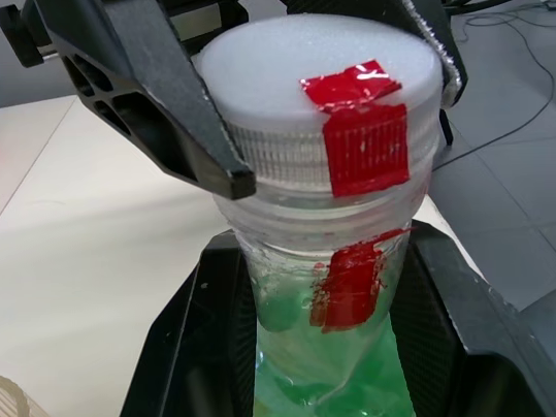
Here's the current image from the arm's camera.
**Question:** 30 mm — is point column 410, row 364 closer than that to the camera?
**Answer:** no

**Question:** How much more distant than point column 456, row 265 is point column 67, row 207? A rough figure will do.
**Answer:** Relative to the camera, point column 67, row 207 is deeper than point column 456, row 265 by 326 mm.

**Question:** What's the straight distance from point column 410, row 364 over to point column 456, row 265? A rough figure will do.
**Answer:** Point column 410, row 364 and point column 456, row 265 are 18 mm apart.

**Question:** Depth reading at point column 239, row 403? A rough figure will do.
**Answer:** The camera depth at point column 239, row 403 is 62 mm.

**Question:** For this image, determine the depth of point column 94, row 72. A rough figure will do.
**Answer:** The camera is separated from point column 94, row 72 by 66 mm.

**Question:** From this vantage point, how far off is point column 262, row 35? A rough figure will do.
**Answer:** Point column 262, row 35 has a depth from the camera of 64 mm.

**Question:** Say how far point column 94, row 72 is from point column 262, row 35. A rough figure will do.
**Answer:** The vector from point column 94, row 72 to point column 262, row 35 has a length of 28 mm.

**Question:** Distance of point column 315, row 324 from the lens? A rough figure will do.
**Answer:** Measured from the camera, point column 315, row 324 is 71 mm away.

